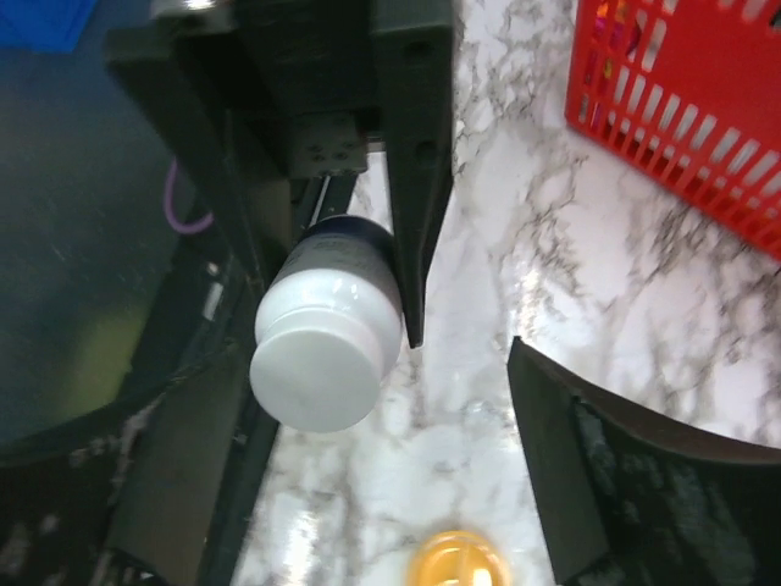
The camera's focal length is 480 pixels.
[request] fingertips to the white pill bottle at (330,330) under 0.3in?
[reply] No.
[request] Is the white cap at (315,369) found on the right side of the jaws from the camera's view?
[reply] No.
